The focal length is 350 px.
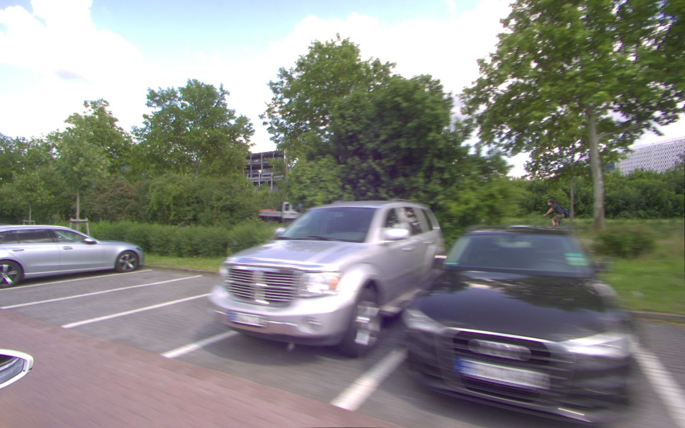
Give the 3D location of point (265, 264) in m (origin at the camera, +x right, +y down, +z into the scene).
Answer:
(-0.82, 0.45, 3.73)

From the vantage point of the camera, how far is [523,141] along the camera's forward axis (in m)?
17.6

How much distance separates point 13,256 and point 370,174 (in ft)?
33.6

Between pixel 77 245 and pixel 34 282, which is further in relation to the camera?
pixel 77 245

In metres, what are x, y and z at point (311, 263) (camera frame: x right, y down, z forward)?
(-0.33, 0.44, 3.72)

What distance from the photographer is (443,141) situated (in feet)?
40.0

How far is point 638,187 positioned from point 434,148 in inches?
1731

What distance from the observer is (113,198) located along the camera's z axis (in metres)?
22.8

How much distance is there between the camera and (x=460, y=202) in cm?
1193

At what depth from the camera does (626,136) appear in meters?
19.5

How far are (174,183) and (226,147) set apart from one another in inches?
498

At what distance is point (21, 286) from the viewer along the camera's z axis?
8521mm

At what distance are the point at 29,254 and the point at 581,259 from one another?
37.7 feet

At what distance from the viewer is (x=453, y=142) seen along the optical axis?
38.8ft

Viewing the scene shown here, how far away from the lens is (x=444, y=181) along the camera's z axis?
43.3 ft

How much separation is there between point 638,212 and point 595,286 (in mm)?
46986

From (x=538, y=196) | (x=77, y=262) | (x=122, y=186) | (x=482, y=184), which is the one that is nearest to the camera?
(x=77, y=262)

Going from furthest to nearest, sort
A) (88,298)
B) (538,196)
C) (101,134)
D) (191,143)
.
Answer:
(538,196), (101,134), (191,143), (88,298)

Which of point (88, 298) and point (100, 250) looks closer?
point (88, 298)

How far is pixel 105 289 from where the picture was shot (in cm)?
807

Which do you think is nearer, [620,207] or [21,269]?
[21,269]

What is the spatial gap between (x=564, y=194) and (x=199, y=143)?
42.0m

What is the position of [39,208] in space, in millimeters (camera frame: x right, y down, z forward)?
(-20599, -802, 23746)
